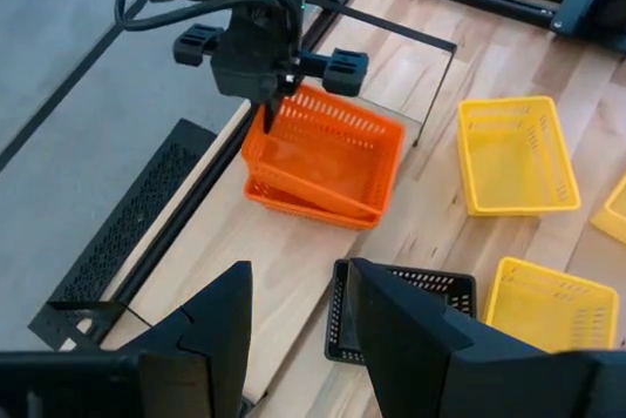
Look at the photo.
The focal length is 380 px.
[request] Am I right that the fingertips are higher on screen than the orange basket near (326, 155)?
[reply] No.
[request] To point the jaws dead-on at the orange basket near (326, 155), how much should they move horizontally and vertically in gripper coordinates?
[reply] You'd move 7.0 cm right and 4.7 cm down.
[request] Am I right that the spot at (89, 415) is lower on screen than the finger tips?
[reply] Yes.
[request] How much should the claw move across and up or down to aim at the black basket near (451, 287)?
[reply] That's 21.0 cm right and 18.1 cm down.
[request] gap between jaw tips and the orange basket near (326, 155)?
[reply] 40.1 cm in a straight line.
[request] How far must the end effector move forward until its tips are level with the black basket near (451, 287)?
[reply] Around 29.1 cm to go.
